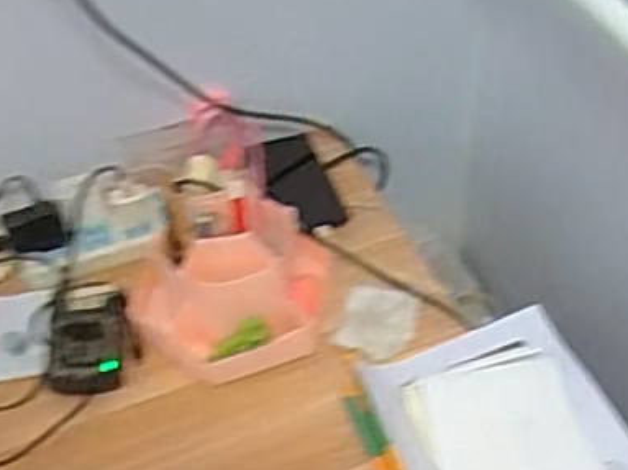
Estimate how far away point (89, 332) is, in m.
0.875
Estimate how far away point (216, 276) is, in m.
0.818
